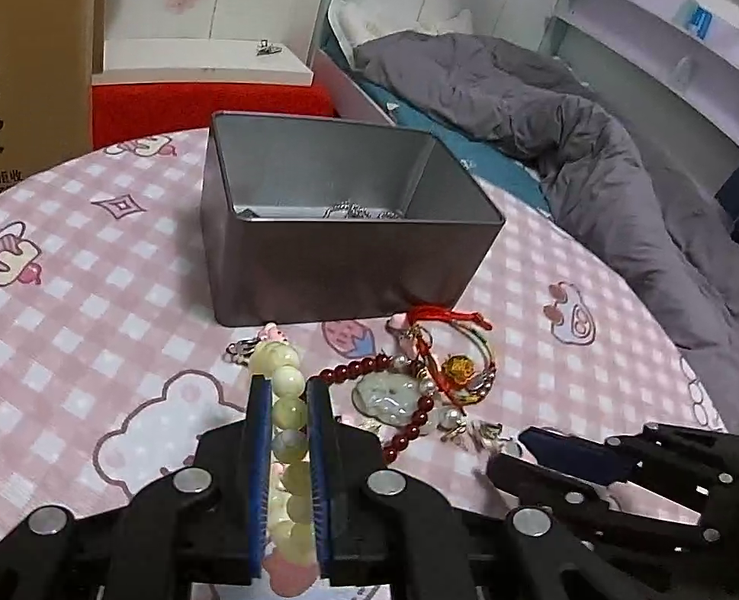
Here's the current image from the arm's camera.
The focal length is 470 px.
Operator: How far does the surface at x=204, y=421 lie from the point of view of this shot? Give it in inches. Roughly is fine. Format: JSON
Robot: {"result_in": 7}
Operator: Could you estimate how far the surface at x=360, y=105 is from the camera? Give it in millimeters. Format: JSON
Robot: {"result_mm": 1319}
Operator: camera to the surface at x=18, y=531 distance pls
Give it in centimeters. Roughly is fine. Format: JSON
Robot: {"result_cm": 5}
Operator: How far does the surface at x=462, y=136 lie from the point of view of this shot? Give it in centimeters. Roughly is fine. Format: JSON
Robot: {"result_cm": 119}
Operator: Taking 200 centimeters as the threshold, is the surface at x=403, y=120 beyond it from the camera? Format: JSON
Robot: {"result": false}
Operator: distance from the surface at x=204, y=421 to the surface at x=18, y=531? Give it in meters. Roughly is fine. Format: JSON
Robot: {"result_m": 0.13}
